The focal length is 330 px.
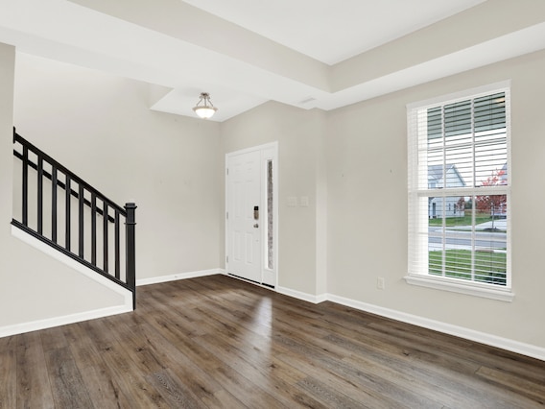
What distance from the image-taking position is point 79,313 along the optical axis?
355 cm

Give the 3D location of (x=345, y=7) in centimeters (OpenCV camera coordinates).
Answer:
(59, -158, 269)

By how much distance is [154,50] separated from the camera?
277 centimetres

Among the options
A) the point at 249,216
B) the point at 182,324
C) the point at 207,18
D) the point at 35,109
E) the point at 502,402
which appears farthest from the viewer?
the point at 249,216

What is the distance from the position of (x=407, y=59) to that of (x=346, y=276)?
8.20ft

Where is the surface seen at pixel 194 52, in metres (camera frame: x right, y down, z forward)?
(-0.65, -1.27, 2.81)

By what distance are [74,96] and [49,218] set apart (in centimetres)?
167

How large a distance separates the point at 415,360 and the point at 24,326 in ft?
11.8

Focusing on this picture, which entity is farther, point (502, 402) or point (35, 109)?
point (35, 109)

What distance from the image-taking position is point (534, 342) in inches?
107

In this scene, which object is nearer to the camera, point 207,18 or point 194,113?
point 207,18

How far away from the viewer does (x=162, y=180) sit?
5.34 m

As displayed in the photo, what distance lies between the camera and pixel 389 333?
3.25 metres

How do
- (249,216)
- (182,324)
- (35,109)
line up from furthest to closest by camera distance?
(249,216), (35,109), (182,324)

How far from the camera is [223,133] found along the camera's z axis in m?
5.95

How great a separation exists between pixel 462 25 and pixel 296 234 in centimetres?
288

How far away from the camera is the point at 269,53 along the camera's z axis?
318cm

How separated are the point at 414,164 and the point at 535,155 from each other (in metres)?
1.03

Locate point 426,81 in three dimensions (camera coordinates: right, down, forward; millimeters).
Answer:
(1549, -1240, 3358)

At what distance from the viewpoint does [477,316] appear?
3038 mm

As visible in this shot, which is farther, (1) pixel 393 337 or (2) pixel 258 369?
(1) pixel 393 337

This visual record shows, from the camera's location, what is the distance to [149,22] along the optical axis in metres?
2.47

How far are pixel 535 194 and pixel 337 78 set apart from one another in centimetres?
216
